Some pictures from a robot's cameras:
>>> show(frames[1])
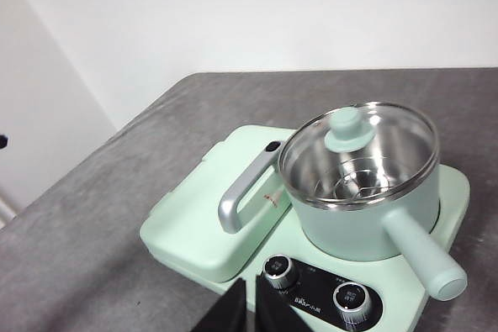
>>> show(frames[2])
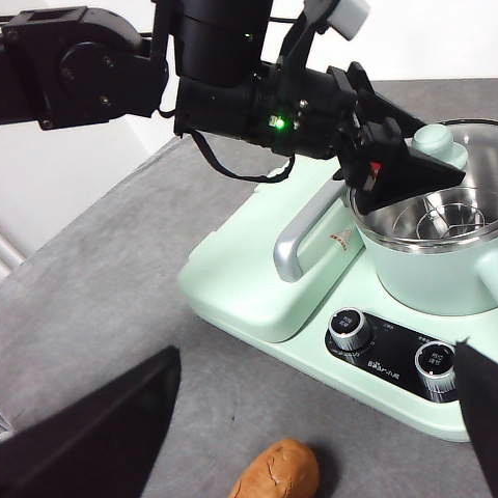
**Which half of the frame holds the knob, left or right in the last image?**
right

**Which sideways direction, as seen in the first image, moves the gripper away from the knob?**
left

